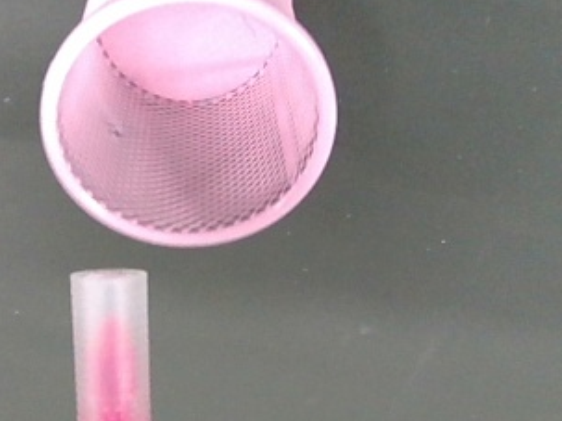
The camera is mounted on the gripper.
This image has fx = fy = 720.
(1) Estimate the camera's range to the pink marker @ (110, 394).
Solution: 13.5 cm
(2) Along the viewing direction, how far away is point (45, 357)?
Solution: 41.2 cm
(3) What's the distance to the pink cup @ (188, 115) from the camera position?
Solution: 30.9 cm
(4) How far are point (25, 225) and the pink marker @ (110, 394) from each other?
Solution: 24.1 cm
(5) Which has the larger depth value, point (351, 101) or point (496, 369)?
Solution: point (496, 369)
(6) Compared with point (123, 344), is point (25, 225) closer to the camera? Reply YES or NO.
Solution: NO
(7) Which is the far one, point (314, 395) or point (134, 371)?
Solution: point (314, 395)
